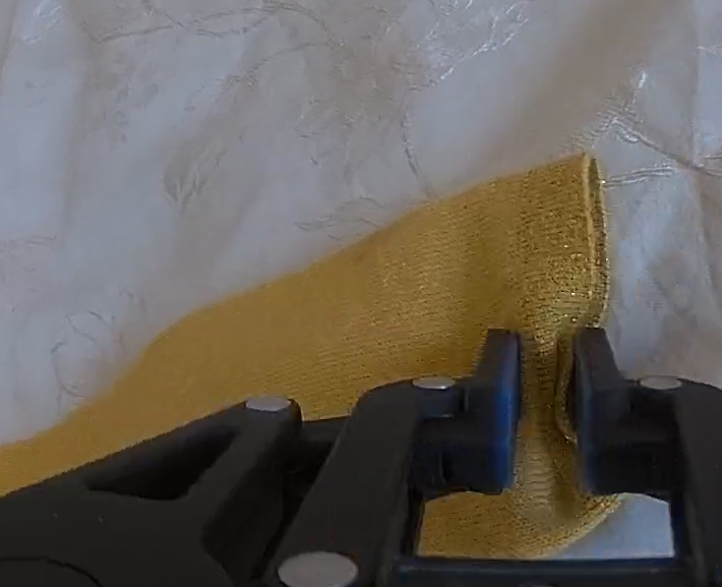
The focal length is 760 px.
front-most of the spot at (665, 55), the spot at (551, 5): the spot at (665, 55)
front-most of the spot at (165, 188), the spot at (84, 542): the spot at (84, 542)
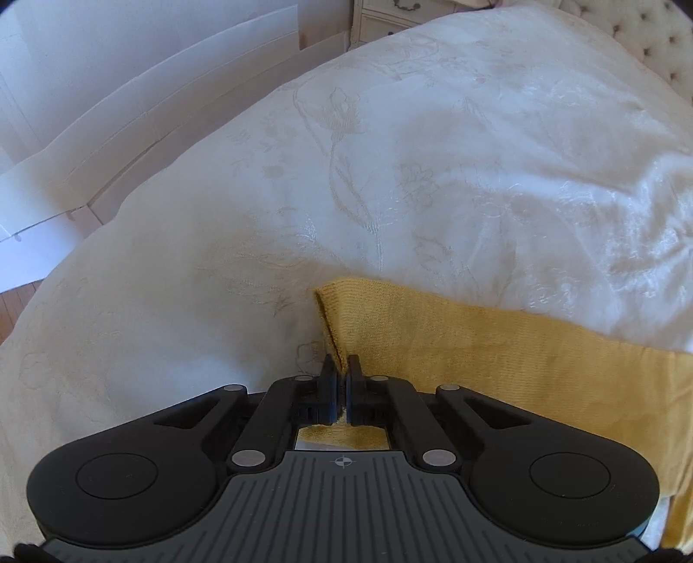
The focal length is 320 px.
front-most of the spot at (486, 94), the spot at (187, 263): the spot at (187, 263)
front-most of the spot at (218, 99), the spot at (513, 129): the spot at (513, 129)
